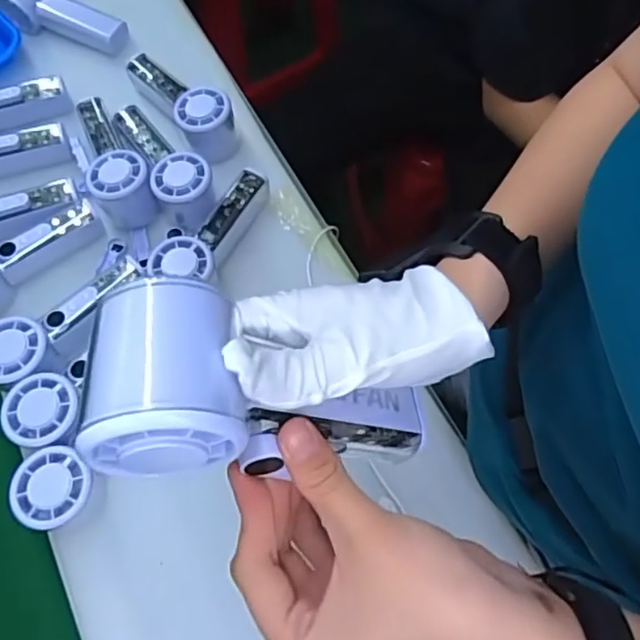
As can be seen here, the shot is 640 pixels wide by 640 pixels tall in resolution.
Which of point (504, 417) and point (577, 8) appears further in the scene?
point (577, 8)

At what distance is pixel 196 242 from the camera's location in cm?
54.6

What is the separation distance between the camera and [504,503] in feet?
1.472

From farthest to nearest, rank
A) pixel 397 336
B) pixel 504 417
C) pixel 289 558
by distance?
pixel 504 417
pixel 289 558
pixel 397 336

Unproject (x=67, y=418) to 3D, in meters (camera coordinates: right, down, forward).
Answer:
(-0.200, 0.075, 0.497)

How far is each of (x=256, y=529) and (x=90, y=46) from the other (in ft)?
2.102

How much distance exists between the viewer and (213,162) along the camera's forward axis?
626mm

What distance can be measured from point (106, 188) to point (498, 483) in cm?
41.2

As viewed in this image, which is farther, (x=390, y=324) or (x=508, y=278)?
(x=508, y=278)

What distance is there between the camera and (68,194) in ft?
1.921

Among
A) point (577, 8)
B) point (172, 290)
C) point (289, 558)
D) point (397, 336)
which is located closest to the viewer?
point (172, 290)

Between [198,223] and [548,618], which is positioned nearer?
[548,618]

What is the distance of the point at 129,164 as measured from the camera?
0.559 m

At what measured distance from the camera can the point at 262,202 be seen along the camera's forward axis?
61.7cm

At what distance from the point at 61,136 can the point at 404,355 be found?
1.710ft

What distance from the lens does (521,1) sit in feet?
2.081

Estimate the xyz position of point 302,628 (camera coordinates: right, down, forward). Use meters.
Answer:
(-0.006, 0.107, 0.233)

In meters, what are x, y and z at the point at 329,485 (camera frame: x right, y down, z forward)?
(0.004, 0.060, 0.240)

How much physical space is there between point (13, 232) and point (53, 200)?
0.161 feet

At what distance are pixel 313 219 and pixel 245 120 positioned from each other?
0.152m

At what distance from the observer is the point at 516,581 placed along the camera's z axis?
0.801 feet

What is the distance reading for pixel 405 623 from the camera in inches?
8.74

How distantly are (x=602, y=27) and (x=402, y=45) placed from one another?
0.407 metres
